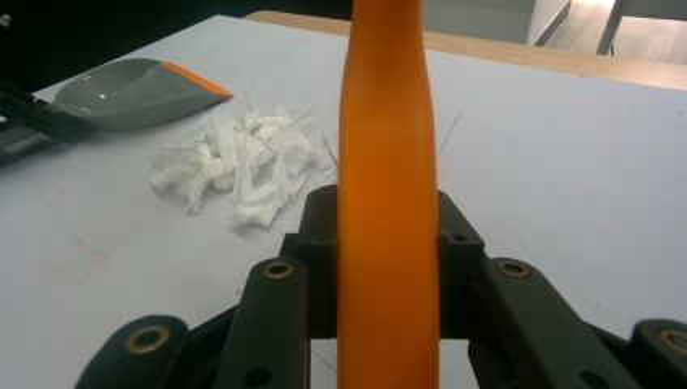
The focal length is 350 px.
From the camera, the point at (237, 161) is more distant than the point at (448, 214) by nineteen centimetres.
The point at (72, 235) is at a depth of twenty-seven centimetres.
Between the point at (354, 179) and the point at (167, 172), the one closer to the camera is the point at (354, 179).
